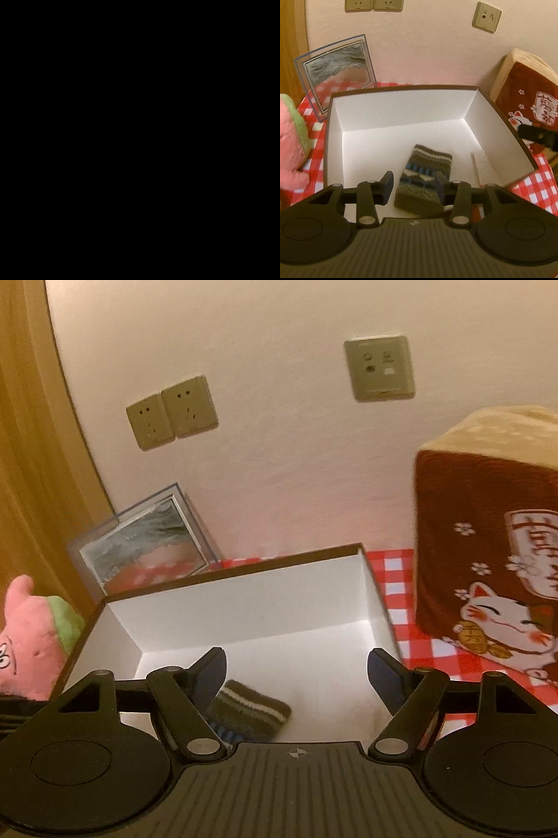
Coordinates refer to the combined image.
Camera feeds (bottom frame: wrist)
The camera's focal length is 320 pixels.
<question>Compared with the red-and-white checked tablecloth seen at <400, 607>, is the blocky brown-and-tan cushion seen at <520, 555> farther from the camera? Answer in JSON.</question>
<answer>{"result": false}</answer>
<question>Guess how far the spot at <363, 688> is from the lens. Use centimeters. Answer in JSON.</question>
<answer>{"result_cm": 31.2}</answer>
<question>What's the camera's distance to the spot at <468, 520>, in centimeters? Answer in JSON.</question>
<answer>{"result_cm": 23.7}</answer>
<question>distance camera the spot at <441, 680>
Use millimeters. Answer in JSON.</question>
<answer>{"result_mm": 82}</answer>
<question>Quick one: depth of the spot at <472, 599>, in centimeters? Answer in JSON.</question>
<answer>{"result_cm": 27.0}</answer>
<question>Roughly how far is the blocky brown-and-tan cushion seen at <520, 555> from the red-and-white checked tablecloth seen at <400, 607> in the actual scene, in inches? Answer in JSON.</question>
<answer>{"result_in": 8.0}</answer>
